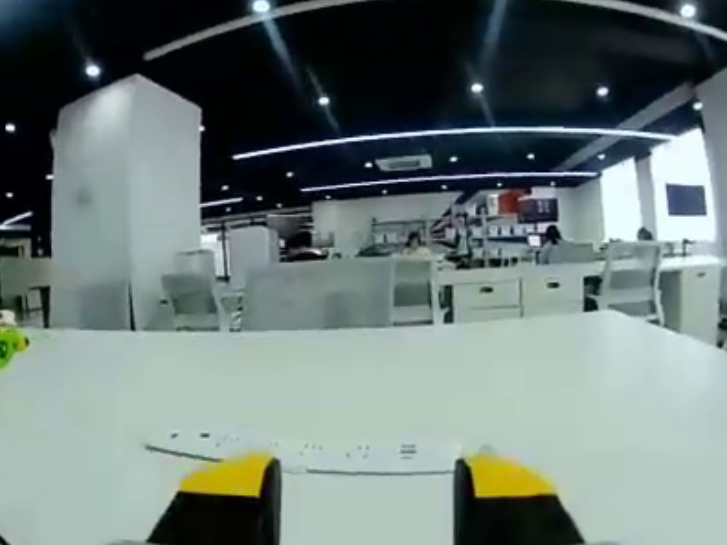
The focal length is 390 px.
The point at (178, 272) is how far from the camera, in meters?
2.393 meters
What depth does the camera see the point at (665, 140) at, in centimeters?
405.8 centimeters
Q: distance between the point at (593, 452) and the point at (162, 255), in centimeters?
306.5 centimeters
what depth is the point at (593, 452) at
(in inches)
9.7 inches
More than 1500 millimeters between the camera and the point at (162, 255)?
yep
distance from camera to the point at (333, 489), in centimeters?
25.3 centimeters
